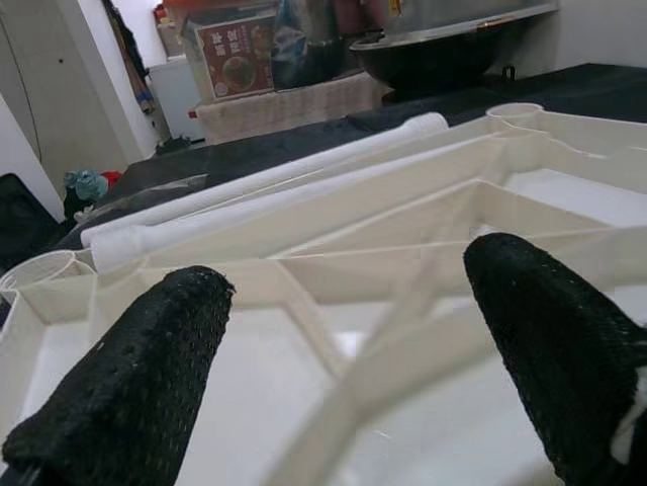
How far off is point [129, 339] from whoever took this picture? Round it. 7 cm
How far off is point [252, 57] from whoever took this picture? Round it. 102 cm
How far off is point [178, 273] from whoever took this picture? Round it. 9 cm
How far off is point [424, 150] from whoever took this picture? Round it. 34 cm
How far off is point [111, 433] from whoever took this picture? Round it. 6 cm
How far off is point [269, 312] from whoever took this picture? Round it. 23 cm
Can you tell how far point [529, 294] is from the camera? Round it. 8 cm
